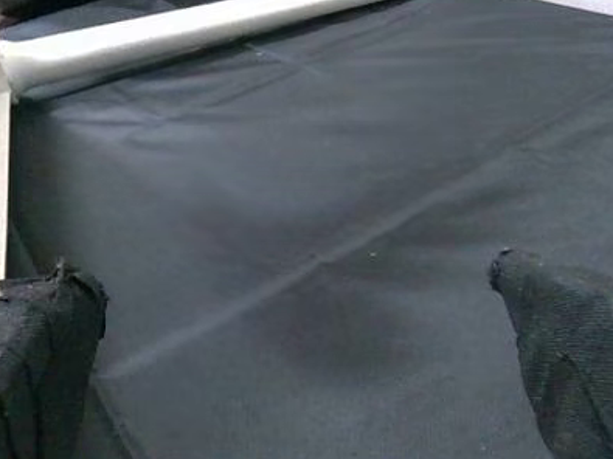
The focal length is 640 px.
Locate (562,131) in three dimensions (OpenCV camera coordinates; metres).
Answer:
(0.158, -0.061, 0.404)

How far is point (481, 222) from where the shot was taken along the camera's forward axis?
13.16 inches

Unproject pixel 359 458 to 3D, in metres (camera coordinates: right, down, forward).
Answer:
(0.018, 0.080, 0.221)

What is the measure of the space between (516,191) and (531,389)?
27.5 centimetres

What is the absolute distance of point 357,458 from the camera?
0.221 m

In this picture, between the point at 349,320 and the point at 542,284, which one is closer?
the point at 542,284

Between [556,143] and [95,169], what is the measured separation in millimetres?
299

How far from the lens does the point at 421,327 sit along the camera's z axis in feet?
0.896

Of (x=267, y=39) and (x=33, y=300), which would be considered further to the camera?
(x=267, y=39)

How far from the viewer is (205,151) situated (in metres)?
0.438

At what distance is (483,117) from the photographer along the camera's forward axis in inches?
16.94

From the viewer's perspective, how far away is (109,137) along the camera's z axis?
47.3cm

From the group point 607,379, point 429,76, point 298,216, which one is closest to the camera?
point 607,379

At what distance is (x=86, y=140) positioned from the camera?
471mm

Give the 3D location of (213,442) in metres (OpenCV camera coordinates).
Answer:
(-0.035, 0.079, 0.232)

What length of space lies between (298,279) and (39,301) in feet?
0.764

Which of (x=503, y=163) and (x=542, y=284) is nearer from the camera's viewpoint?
(x=542, y=284)

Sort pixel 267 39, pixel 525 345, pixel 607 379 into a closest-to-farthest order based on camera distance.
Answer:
pixel 607 379 < pixel 525 345 < pixel 267 39

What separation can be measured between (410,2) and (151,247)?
440 mm

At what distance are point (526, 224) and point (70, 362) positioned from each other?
286 mm

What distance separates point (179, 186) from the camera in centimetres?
39.8

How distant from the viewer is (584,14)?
56.0cm
